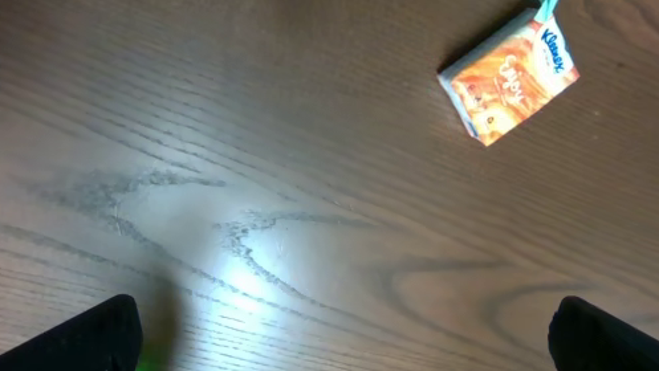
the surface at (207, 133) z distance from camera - 27 centimetres
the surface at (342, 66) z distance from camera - 27 centimetres
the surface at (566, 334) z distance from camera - 9 centimetres
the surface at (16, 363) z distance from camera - 7 centimetres
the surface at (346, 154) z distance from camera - 29 centimetres
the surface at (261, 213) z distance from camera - 29 centimetres
